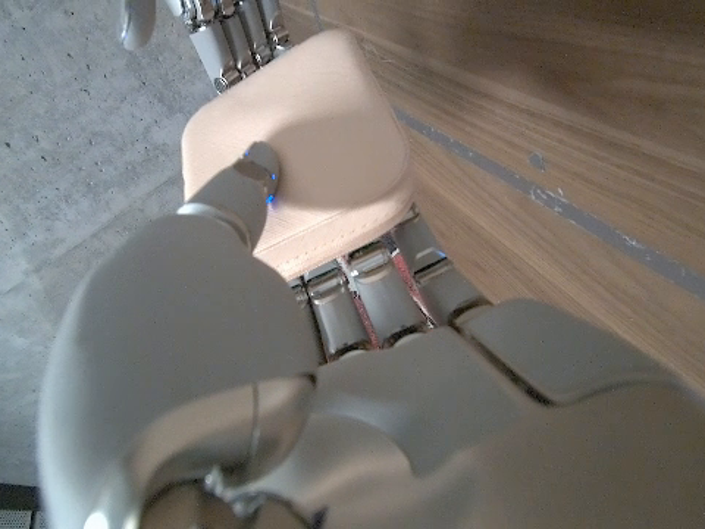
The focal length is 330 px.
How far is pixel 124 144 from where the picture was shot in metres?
0.672

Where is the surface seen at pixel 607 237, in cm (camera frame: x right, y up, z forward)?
(20.2, 1.9, 29.6)

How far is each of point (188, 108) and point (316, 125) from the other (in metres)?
0.717

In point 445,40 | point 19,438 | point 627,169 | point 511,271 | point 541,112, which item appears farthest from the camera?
point 19,438

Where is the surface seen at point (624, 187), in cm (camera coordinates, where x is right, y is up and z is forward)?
(18.8, 4.9, 26.1)

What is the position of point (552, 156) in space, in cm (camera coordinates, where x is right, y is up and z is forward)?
(16.2, 8.1, 29.8)

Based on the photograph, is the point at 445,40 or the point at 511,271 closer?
the point at 445,40

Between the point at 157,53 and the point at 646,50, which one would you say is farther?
the point at 157,53

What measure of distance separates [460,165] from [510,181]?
0.073 meters

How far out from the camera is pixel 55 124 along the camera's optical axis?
0.589 m

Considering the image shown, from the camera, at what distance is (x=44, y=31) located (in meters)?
0.521

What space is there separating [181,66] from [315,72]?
683mm

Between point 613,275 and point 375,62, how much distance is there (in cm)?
35.1

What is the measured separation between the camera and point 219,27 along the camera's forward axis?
0.218 m

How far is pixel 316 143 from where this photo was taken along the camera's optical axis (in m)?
0.141

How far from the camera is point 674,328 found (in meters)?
0.291

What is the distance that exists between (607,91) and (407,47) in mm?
215

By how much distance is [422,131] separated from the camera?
1.465 feet

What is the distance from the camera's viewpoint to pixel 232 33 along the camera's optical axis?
0.225 metres

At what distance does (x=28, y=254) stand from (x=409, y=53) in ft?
2.958

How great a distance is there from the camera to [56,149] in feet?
2.000

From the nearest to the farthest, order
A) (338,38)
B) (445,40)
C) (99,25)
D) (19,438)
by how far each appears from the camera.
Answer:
(338,38)
(445,40)
(99,25)
(19,438)

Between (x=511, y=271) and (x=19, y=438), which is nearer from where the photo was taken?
(x=511, y=271)
